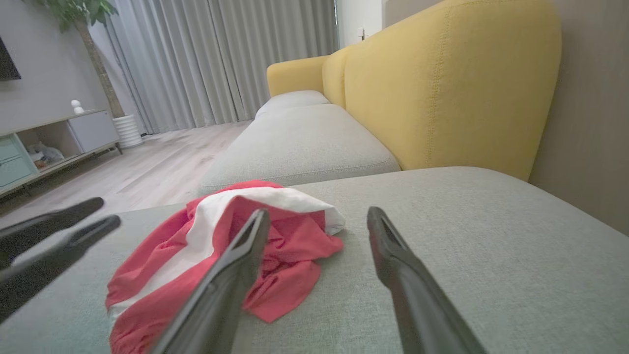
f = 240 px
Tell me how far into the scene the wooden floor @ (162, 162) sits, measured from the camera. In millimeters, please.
The wooden floor @ (162, 162) sits about 2125 millimeters away.

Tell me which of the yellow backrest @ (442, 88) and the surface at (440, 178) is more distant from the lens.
That would be the yellow backrest @ (442, 88).

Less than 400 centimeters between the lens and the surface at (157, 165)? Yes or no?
yes

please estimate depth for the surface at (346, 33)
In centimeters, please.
Roughly 263.4 centimeters.

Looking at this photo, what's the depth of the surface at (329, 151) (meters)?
The depth is 0.679 meters.

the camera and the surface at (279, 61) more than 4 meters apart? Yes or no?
no

